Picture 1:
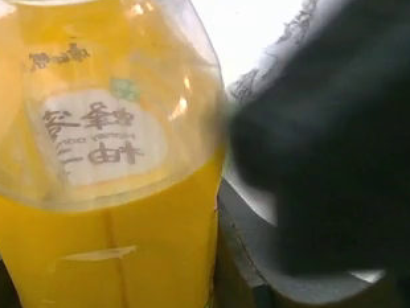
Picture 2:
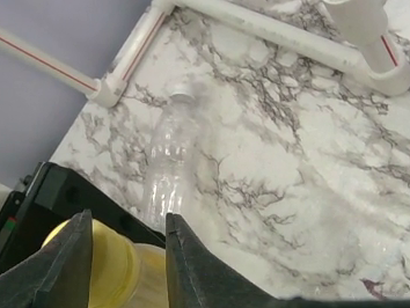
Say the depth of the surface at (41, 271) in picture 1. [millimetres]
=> 77 millimetres, roughly.
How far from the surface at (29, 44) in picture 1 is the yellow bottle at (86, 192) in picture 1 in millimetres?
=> Somewhere around 21 millimetres.
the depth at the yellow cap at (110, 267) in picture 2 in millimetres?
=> 145 millimetres from the camera.
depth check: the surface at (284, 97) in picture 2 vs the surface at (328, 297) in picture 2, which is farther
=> The surface at (284, 97) in picture 2, it's more distant.
